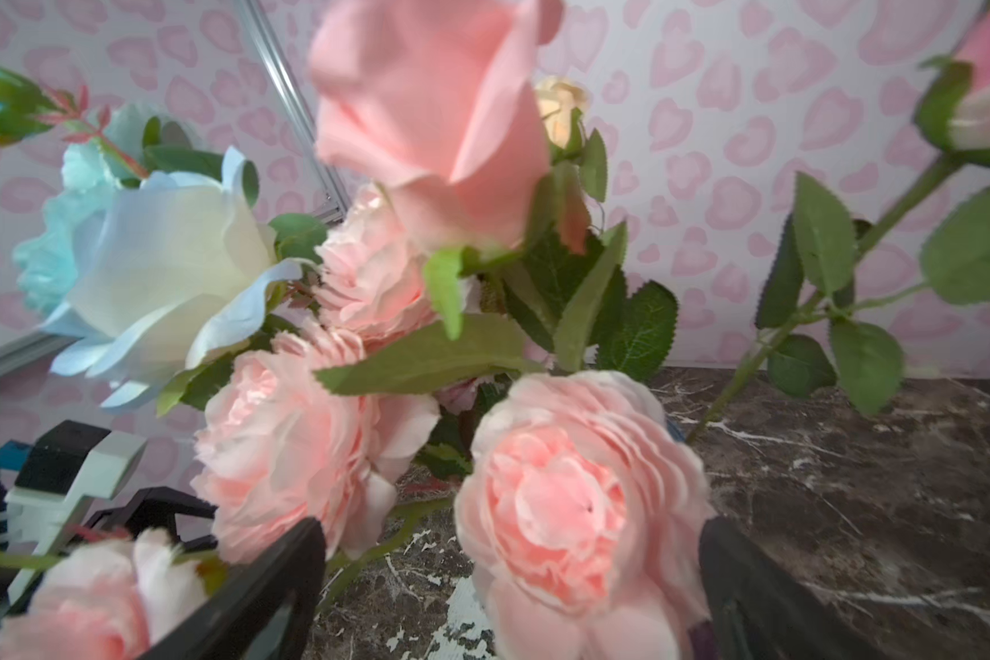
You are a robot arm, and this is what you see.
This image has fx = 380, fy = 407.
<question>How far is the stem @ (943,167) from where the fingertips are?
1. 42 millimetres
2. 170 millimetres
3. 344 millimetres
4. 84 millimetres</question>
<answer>2.</answer>
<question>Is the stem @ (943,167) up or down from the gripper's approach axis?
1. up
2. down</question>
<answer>1.</answer>
